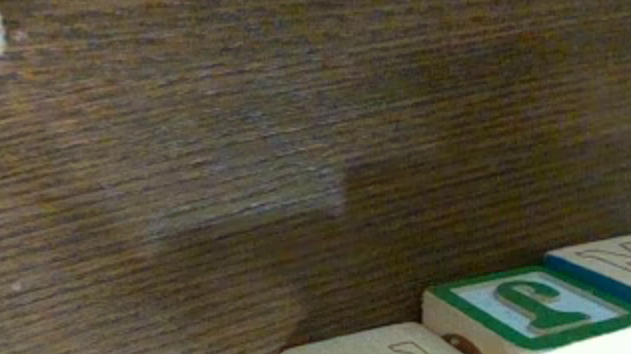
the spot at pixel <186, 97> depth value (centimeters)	10
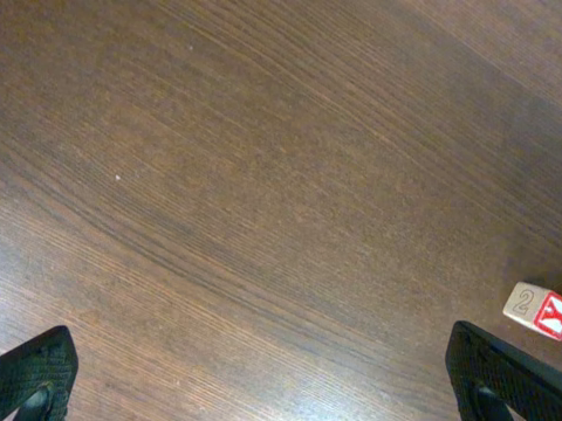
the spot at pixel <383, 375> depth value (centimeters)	31
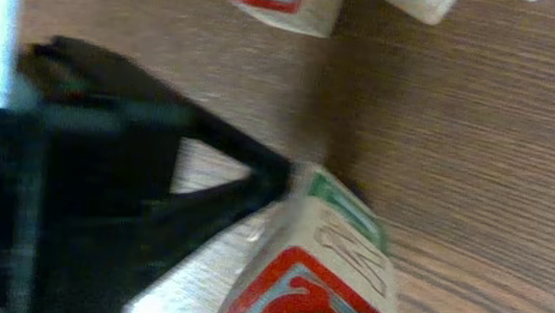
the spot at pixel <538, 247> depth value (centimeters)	15
